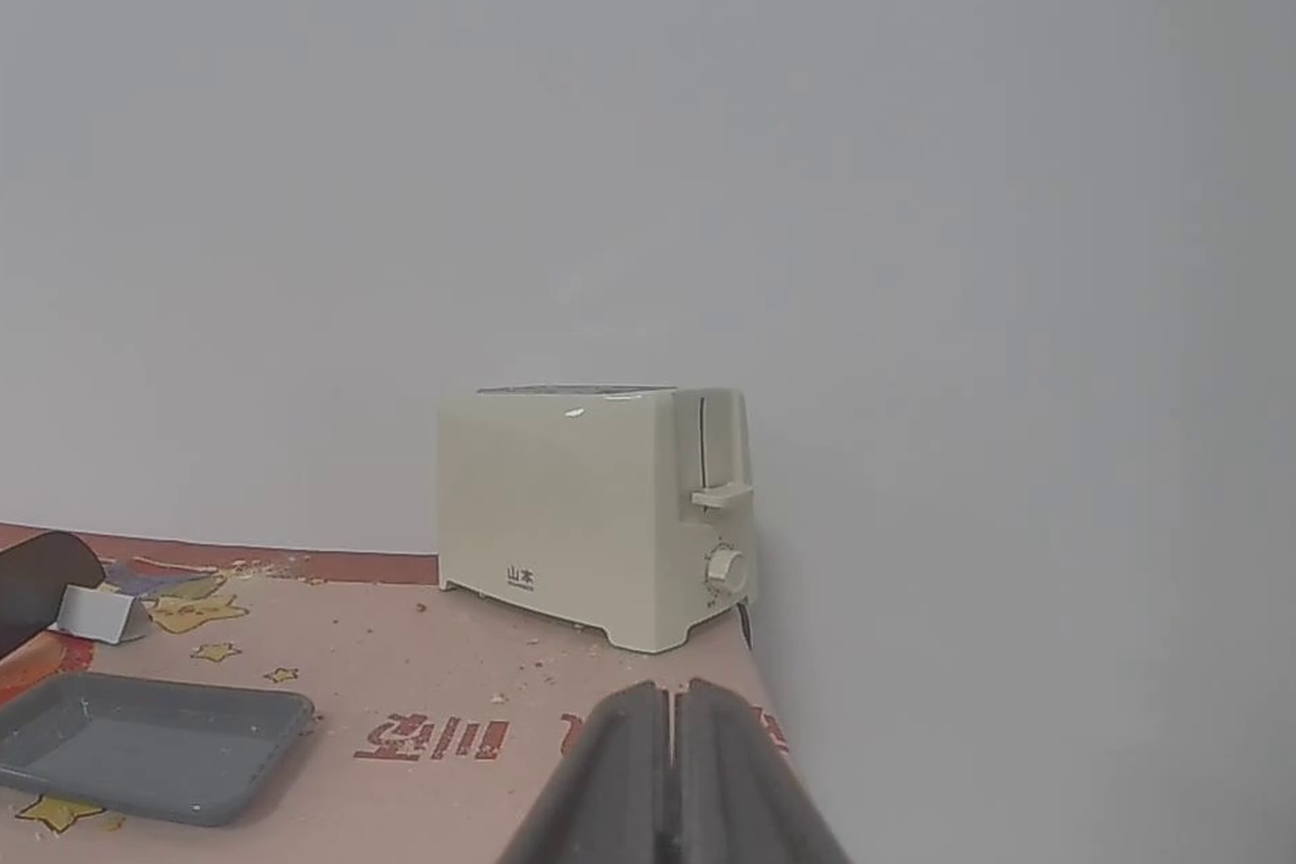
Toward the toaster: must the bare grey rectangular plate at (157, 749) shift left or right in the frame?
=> Right.
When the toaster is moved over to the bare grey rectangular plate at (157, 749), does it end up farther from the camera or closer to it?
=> Closer.
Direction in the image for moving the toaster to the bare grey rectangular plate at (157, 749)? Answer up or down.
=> Down.
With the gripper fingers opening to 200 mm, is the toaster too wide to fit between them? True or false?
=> False.
